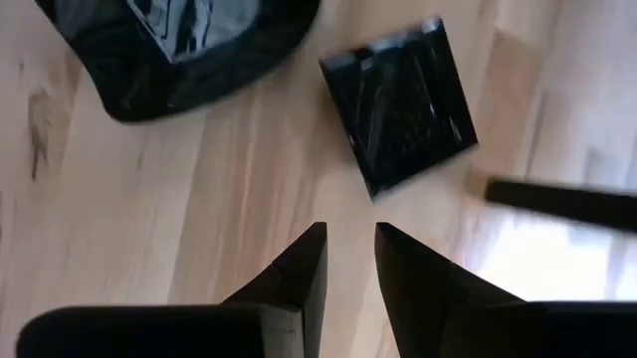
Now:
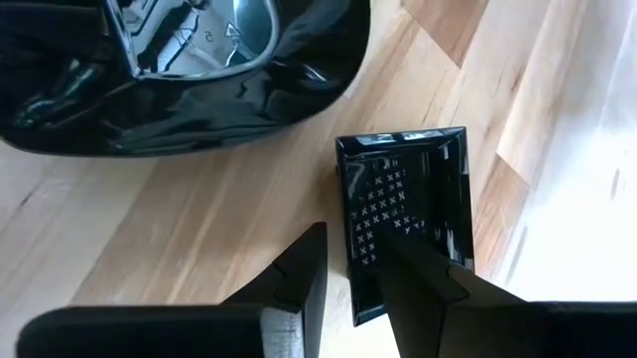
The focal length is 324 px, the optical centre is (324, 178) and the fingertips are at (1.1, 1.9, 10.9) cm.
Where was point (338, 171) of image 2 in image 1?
[331, 94]
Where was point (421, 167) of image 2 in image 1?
[416, 69]
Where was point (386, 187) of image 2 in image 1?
[386, 94]
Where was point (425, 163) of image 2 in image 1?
[418, 64]
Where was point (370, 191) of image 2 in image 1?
[372, 103]
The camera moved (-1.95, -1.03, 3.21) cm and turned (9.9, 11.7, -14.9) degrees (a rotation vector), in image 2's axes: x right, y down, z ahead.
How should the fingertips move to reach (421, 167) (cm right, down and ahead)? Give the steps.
In image 1: (416, 69)
Lens distortion: small
Without the rotation = (416, 69) rotated by (-9.9, -11.7, 14.9) degrees = (362, 148)
Parallax in x = 362 - 421 = -59 px
Pixels from centre = 362 - 324 = 38 px
Depth = (focal length * move right - pixels from centre * move ahead) / parallax = (324 * (-1.95) - 38 * 3.21) / (-59) = (-631.8 - 121.98) / (-59) = -753.78 / (-59) = 12.8 cm
Right of the camera = (x - centre x) * depth / focal length = (421 - 324) * 12.8 / 324 = 3.8 cm
Down from the camera = (y - centre y) * depth / focal length = (167 - 178) * 12.8 / 324 = -0.4 cm
Offset = (right, down, depth) - fingertips = (3.8, -0.4, 12.8) - (1.1, 1.9, 10.9) = (2.7, -2.3, 1.9) cm
Between the fingers? no
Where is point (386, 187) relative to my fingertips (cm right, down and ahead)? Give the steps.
In image 1: (386, 94)
Lens distortion: small
Without the rotation = (386, 94) rotated by (-9.9, -11.7, 14.9) degrees = (330, 162)
Parallax in x = 330 - 386 = -56 px
Pixels from centre = 330 - 324 = 6 px
Depth = (focal length * move right - pixels from centre * move ahead) / parallax = (324 * (-1.95) - 6 * 3.21) / (-56) = (-631.8 - 19.26) / (-56) = -651.06 / (-56) = 11.6 cm
Right of the camera = (x - centre x) * depth / focal length = (386 - 324) * 11.6 / 324 = 2.2 cm
Down from the camera = (y - centre y) * depth / focal length = (187 - 178) * 11.6 / 324 = 0.3 cm
Offset = (right, down, depth) - fingertips = (2.2, 0.3, 11.6) - (1.1, 1.9, 10.9) = (1.1, -1.6, 0.7) cm
Between the fingers? maybe
